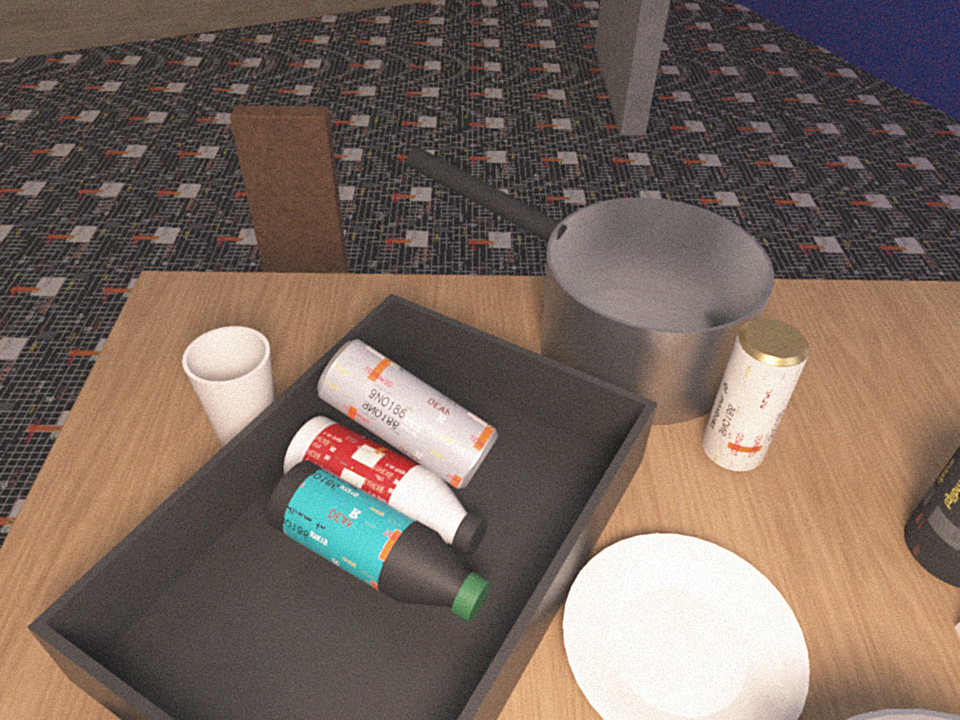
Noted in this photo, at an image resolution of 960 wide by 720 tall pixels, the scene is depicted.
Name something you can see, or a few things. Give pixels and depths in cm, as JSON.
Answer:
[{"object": "plate", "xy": [683, 635], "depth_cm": 54.7}, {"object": "can", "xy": [754, 393], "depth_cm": 59.2}]

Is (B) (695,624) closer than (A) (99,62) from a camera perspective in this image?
Yes

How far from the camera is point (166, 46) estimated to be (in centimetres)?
325.3

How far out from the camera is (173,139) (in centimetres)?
268.1

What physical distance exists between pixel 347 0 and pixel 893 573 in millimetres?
3591

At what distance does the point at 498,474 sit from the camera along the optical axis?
0.65m

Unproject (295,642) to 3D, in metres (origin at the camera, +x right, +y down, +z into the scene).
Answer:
(-0.129, 0.198, 0.539)

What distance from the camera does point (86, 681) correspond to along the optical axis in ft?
1.56

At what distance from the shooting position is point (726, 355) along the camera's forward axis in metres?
0.65

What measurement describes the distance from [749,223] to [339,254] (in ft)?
4.26

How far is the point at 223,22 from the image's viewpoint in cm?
338.1

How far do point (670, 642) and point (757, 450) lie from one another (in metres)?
0.18

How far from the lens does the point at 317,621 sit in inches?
21.66

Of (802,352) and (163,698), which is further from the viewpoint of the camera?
(802,352)

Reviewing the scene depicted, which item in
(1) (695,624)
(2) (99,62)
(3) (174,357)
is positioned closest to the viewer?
(1) (695,624)

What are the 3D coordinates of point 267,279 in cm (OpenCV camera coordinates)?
(-23.1, -8.8, 83.7)

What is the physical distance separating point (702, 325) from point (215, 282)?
0.52 metres

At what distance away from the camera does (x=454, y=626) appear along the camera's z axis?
55.0cm
